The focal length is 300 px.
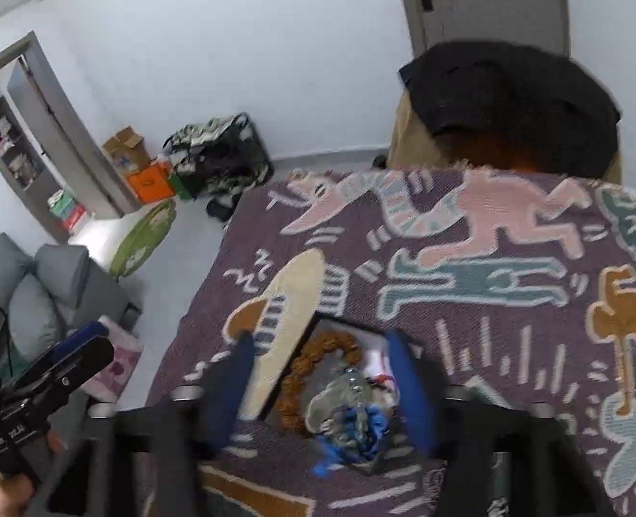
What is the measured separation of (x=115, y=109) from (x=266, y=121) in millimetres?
1322

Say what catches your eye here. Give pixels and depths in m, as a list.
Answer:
- purple patterned blanket (499,352): 0.241 m

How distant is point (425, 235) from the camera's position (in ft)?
1.18

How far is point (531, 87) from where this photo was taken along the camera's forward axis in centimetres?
38.1

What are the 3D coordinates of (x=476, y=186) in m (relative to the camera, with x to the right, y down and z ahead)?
(0.212, -0.097, 0.350)

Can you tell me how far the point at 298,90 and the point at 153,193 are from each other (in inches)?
61.42

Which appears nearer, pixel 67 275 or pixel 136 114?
pixel 67 275

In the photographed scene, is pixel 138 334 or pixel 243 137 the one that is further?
pixel 243 137

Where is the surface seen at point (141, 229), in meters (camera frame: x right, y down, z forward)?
(-1.421, -0.233, 2.092)

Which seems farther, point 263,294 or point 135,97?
point 135,97

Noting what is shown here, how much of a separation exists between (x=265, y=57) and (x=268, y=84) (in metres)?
0.18

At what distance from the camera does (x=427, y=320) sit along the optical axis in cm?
28.9

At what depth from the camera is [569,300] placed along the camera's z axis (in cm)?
24.2

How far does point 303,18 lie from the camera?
1.14 metres

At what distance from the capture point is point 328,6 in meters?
1.07

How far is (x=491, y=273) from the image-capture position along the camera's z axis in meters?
0.30

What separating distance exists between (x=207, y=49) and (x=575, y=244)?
1875 mm

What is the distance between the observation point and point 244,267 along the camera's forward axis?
407mm
